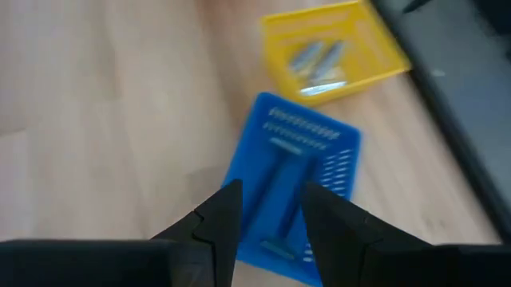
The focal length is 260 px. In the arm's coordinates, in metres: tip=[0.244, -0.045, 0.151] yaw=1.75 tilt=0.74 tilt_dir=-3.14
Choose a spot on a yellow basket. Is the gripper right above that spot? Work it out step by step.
Yellow basket: pixel (346, 21)
Going straight down, the gripper lands at: (238, 221)
Offset right in the image ≈ 0.136 m
Offset up in the image ≈ 0.256 m
Image right, in the arm's axes = (cos(yaw), sin(yaw)) = (cos(1.75), sin(1.75)) = (-0.178, 0.984)
Image up, in the arm's axes = (-sin(yaw), cos(yaw)) = (-0.984, -0.178)
Move = offset right × image right + offset up × image up = 0.136 × (-0.178, 0.984) + 0.256 × (-0.984, -0.178) = (-0.276, 0.088) m
Target = tip + move = (0.244, -0.045) + (-0.276, 0.088) = (-0.032, 0.043) m
Distance to move = √((-0.276)² + 0.088²) = 0.290 m
Lined up (within 0.02 m)? 0.290 ≥ 0.02, so no
